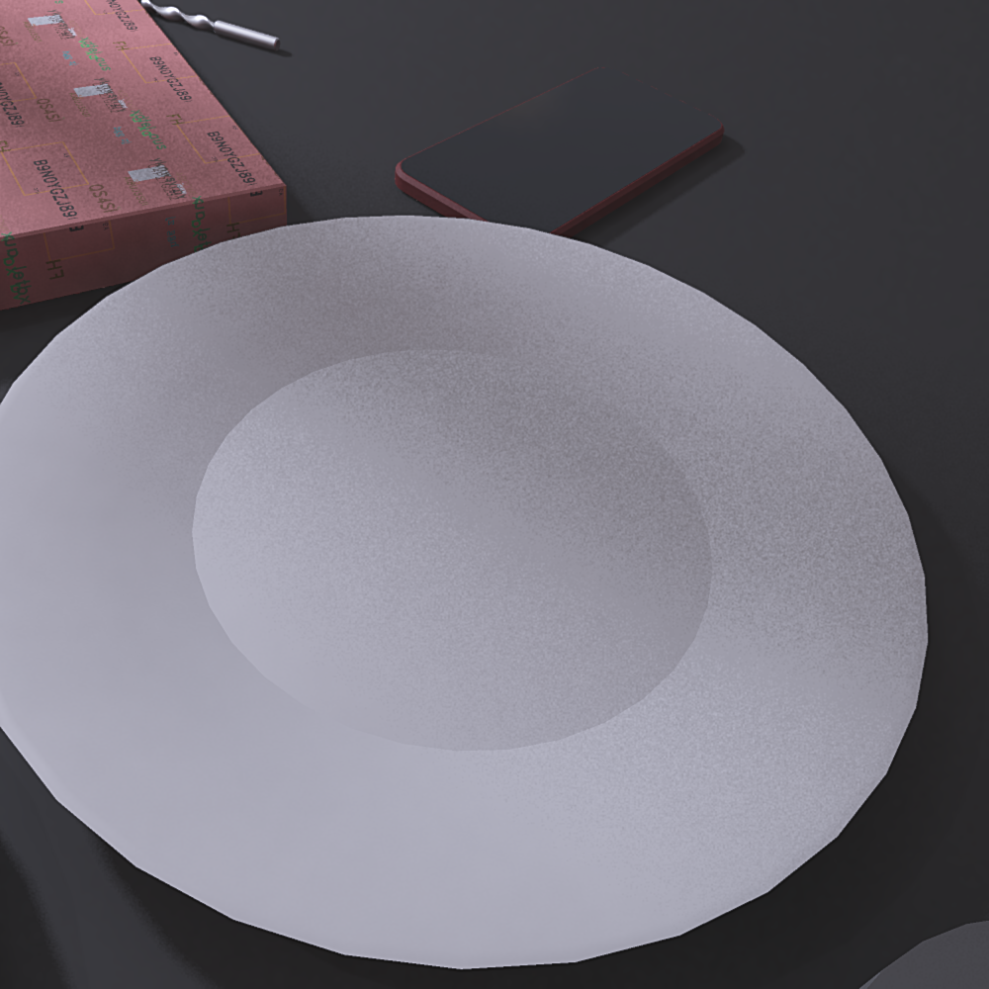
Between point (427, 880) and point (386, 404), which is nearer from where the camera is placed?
point (427, 880)

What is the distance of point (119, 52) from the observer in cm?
39.3

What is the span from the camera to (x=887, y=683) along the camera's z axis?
0.249 m

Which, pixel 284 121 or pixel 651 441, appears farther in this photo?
pixel 284 121

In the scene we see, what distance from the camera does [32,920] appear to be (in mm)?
205

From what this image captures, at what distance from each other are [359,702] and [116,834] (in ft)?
0.206

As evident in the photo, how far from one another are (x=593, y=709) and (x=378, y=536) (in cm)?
7.5

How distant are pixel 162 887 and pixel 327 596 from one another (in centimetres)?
7.9

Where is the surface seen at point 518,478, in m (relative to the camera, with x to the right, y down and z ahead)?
(0.007, -0.005, 0.300)

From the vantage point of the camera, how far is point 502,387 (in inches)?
12.82

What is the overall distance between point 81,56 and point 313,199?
102 millimetres

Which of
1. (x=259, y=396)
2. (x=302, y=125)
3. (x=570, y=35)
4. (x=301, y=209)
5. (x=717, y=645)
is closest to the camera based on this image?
(x=717, y=645)

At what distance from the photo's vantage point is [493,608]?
0.875 ft

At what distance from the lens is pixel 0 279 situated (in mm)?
317

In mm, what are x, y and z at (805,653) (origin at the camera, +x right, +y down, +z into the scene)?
(79, 40, 260)

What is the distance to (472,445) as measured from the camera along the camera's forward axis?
306 mm

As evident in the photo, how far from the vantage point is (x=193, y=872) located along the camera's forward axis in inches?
7.73
